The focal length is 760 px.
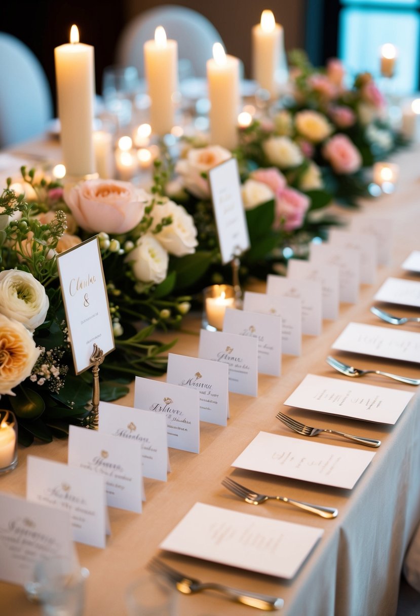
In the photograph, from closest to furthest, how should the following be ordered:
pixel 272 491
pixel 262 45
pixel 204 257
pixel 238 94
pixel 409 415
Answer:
pixel 272 491 < pixel 409 415 < pixel 204 257 < pixel 238 94 < pixel 262 45

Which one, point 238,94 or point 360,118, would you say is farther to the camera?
point 360,118

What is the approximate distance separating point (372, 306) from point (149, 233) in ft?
1.79

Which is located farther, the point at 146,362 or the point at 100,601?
the point at 146,362

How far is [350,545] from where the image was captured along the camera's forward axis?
3.41ft

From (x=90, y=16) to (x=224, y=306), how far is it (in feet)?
14.6

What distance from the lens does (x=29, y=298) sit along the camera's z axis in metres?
1.13

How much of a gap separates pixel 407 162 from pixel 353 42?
240 centimetres

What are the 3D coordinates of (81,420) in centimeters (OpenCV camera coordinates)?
(-21, 18, 123)

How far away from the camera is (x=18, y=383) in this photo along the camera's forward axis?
1.10m

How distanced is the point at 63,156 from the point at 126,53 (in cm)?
250

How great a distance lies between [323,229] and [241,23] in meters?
3.40

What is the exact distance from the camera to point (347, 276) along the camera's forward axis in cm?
172

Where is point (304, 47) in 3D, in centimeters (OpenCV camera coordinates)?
(62, -171, 496)

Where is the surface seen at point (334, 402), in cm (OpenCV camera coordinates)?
(21, 16, 129)

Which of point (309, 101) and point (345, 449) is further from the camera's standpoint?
point (309, 101)

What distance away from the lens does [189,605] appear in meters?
0.87

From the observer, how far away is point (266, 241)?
5.92ft

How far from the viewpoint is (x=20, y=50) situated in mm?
3459

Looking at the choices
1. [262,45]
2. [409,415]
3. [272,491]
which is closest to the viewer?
[272,491]

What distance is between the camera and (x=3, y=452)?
3.66 feet

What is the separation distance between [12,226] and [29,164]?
4.71 ft

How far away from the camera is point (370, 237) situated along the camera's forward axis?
1.82 metres
